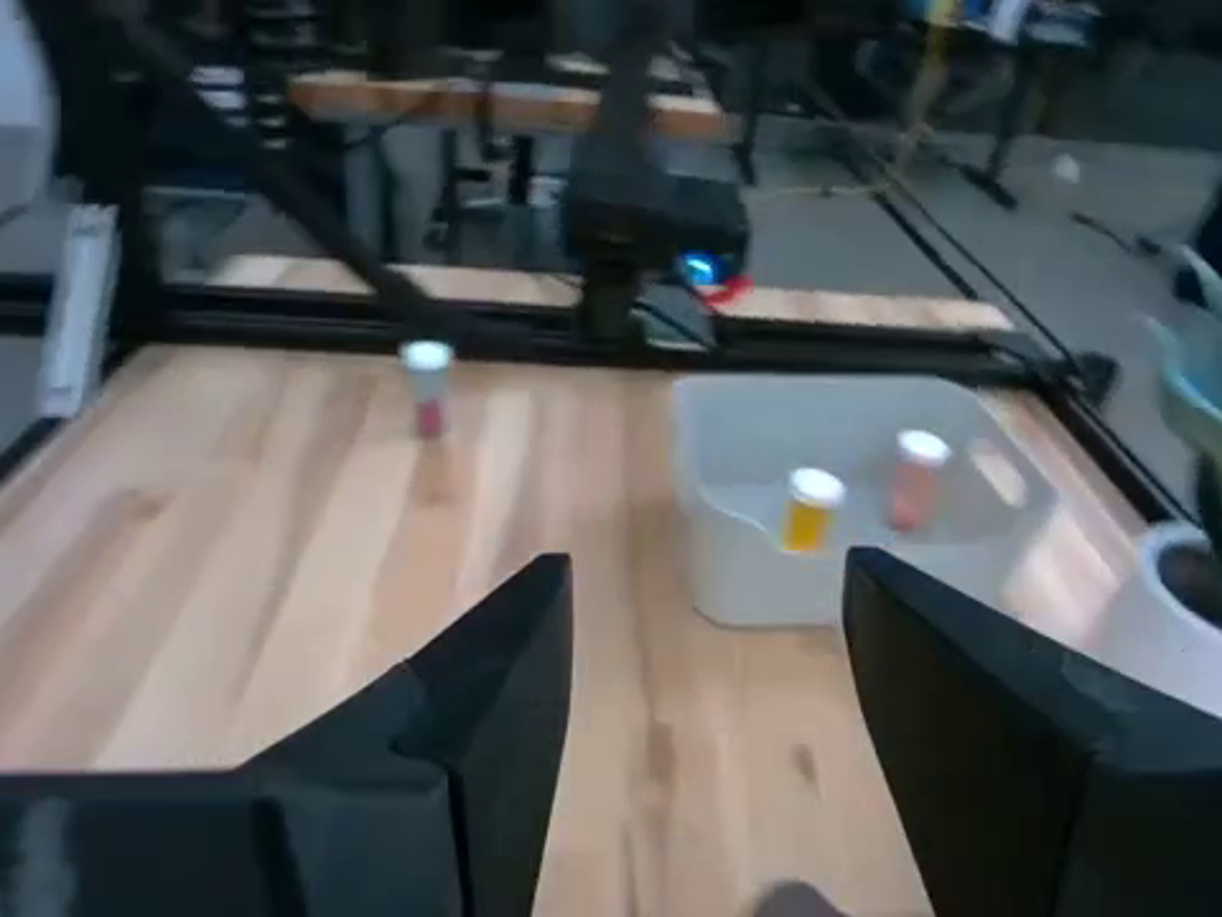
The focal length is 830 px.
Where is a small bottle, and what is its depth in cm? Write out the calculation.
Pixel: (925, 454)
Endpoints: (914, 527), (925, 431)
Size in the image = √((925 − 914)² + (527 − 431)²) = 97 px
True size ≈ 6.1 cm
Depth = focal length × true size ÷ size in the image = 830 × 6.1 ÷ 97 = 52.2 cm
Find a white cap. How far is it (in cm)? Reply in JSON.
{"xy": [818, 487], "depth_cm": 44.7}
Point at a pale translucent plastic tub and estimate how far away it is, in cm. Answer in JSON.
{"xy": [762, 424], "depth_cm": 52.2}
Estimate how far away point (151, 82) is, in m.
0.55
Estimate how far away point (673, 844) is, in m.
0.34
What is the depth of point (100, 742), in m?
0.35
